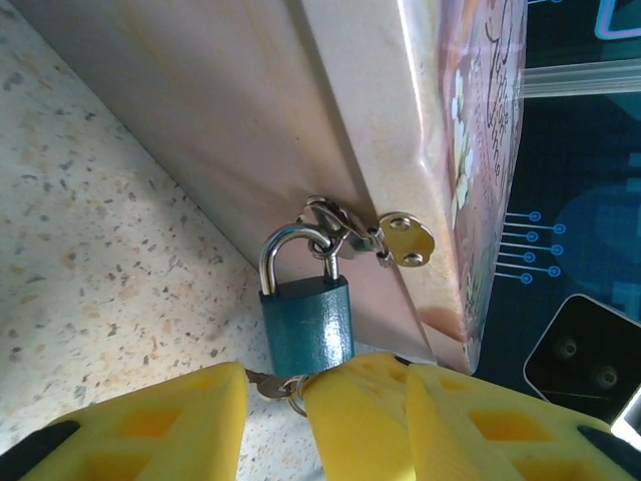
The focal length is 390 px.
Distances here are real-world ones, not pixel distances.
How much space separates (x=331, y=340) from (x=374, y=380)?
23mm

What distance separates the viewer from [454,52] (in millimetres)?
81

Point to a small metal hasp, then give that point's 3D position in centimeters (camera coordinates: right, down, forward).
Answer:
(390, 241), at (1.7, 0.0, 9.7)

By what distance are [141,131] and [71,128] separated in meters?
0.017

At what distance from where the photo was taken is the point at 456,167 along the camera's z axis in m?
0.094

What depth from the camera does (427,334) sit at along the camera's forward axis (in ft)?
0.489

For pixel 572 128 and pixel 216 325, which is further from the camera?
pixel 572 128

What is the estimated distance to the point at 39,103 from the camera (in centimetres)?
9.1

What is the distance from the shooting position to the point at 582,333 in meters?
0.147

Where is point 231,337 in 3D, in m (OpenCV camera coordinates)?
(-0.036, 0.040, 0.160)

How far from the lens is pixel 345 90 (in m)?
0.067

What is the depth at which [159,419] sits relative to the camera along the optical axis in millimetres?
70

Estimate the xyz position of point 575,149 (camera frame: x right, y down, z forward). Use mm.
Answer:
(448, -158, 678)

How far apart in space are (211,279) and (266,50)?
9.7 centimetres

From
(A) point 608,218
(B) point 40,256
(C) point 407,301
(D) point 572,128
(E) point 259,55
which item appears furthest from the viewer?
(D) point 572,128

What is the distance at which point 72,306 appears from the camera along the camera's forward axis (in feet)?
0.337

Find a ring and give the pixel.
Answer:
(295,398)

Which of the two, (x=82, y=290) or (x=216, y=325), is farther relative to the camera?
(x=216, y=325)
